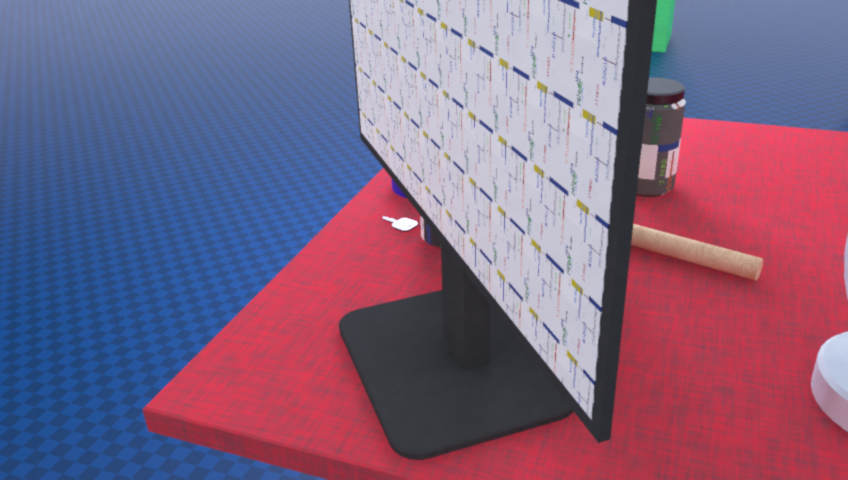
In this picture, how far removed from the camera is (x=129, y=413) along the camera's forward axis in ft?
5.24

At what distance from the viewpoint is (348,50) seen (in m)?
3.91

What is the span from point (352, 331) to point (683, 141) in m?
0.67

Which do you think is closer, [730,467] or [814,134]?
[730,467]

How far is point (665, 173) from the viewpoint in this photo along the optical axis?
39.52 inches

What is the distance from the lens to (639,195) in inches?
40.41

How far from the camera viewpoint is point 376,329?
0.77m

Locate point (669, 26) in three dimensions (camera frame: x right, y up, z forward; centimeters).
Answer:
(117.0, 101.7, 369.9)

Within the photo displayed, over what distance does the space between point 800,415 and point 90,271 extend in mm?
1892

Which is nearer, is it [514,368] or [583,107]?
[583,107]

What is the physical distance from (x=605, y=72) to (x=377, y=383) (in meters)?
0.41

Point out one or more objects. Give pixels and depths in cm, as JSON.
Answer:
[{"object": "jar", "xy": [661, 137], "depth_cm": 97.7}]

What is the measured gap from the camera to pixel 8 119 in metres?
3.20

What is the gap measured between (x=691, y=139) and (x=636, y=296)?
46.2 cm

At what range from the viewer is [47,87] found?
3.56 metres

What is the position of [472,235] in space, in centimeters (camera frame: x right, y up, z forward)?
(3.7, 0.3, 58.9)

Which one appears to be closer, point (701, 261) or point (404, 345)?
point (404, 345)

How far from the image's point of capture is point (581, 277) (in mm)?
432
